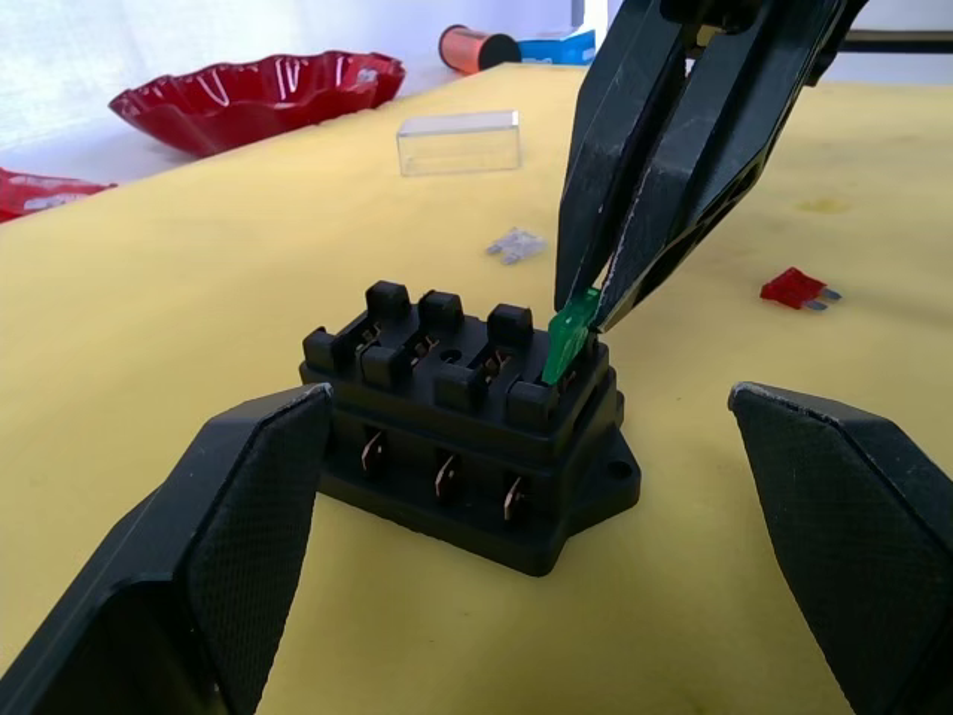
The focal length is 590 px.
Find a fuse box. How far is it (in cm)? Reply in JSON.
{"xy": [465, 426], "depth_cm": 11.9}
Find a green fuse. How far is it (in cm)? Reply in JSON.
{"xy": [566, 338], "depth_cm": 11.3}
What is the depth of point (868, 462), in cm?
6.8
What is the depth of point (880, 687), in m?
0.064
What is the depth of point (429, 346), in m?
0.139
